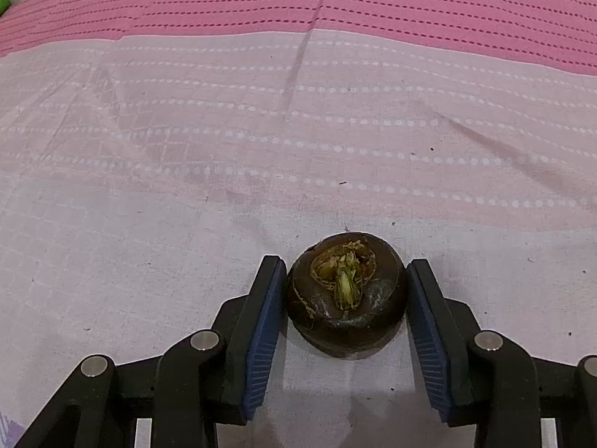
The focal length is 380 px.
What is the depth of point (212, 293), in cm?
11.9
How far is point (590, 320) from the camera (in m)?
0.110
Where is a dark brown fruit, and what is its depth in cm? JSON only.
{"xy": [346, 284], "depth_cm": 10.4}
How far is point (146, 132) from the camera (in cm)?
16.8
